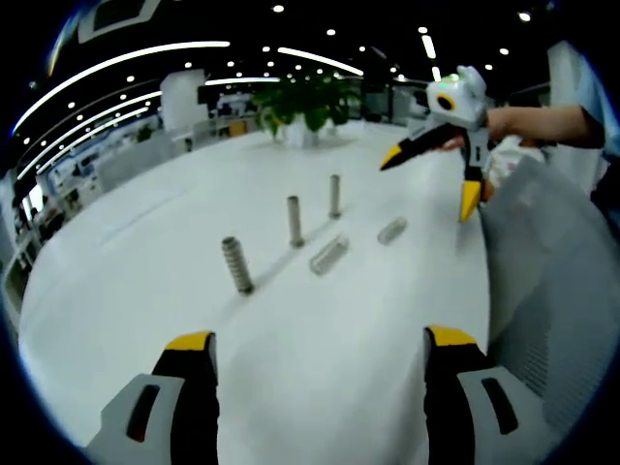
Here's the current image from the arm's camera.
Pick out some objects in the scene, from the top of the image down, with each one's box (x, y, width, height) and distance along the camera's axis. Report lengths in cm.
green potted plant: [253, 75, 104, 72]; 55.1 cm
gray metal rod: [328, 174, 13, 45]; 27.5 cm
gray metal rod: [287, 196, 17, 52]; 22.6 cm
gray metal rod: [222, 236, 32, 59]; 15.1 cm

